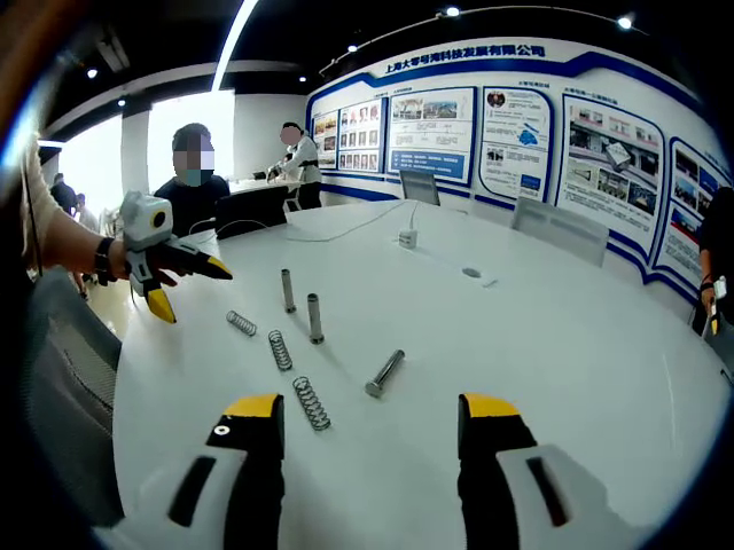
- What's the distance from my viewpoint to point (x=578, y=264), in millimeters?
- 573 mm.
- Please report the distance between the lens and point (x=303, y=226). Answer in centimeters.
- 67.4 cm.
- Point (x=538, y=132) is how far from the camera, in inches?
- 51.6 in.
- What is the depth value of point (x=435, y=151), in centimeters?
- 218.5 cm.
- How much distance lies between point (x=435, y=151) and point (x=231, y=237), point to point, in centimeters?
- 227.8 cm.
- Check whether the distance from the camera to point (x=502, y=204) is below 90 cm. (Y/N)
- N.
